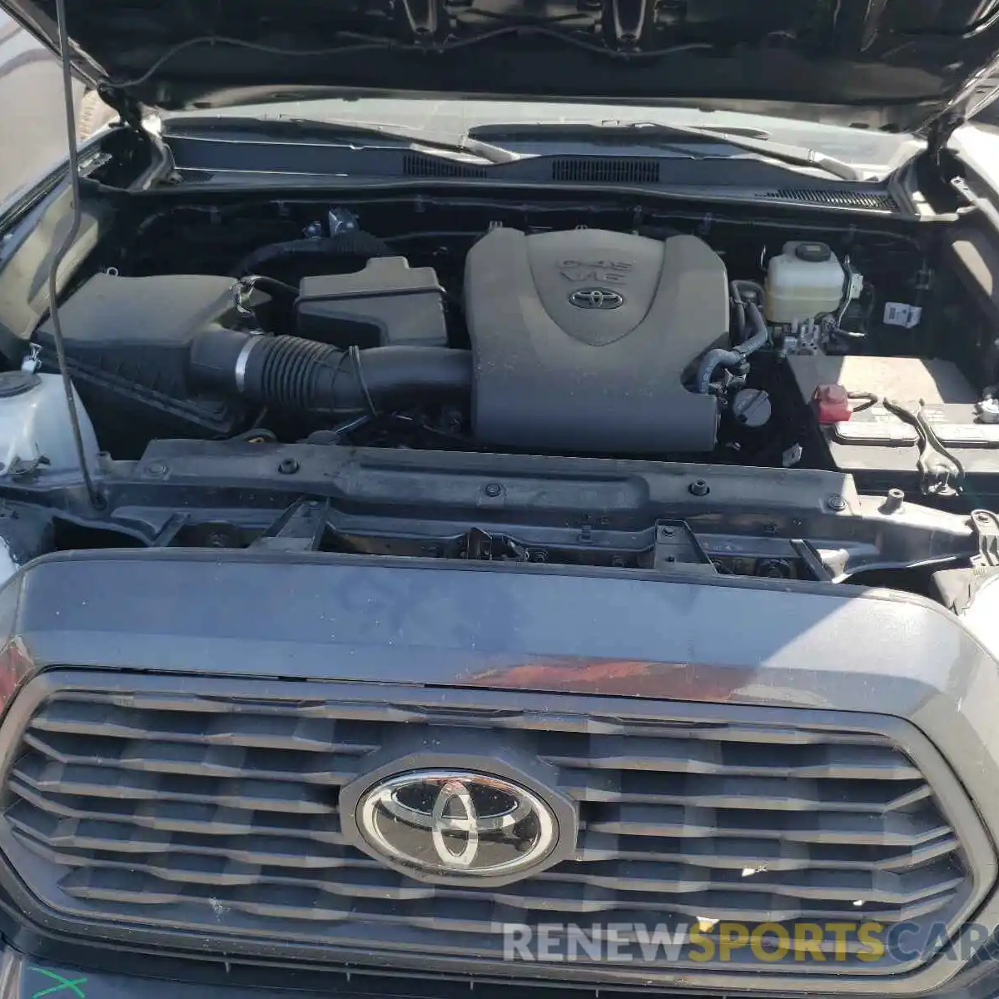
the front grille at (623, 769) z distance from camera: 1424 mm.
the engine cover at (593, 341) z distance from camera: 1795 mm.
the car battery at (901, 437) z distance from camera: 1807 mm.
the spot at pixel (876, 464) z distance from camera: 1772 mm.
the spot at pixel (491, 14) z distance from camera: 2066 mm.
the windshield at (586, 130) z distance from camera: 2438 mm.
